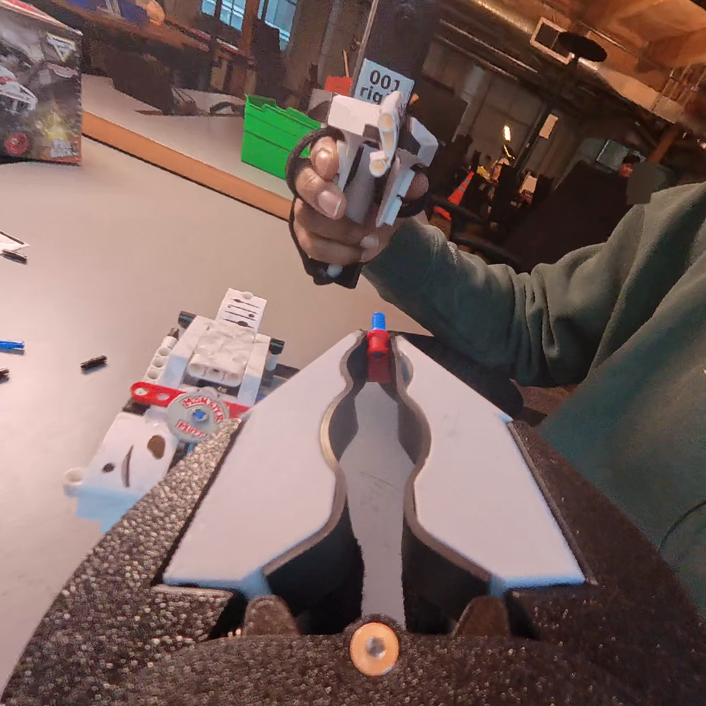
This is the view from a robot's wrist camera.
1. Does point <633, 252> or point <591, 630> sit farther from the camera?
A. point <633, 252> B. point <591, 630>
A.
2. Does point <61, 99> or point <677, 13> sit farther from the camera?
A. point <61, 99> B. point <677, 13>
B.
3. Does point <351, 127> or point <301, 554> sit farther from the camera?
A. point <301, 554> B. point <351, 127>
B.
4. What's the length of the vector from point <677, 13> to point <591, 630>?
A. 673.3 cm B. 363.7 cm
A.
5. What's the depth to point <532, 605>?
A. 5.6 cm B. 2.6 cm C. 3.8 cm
A.
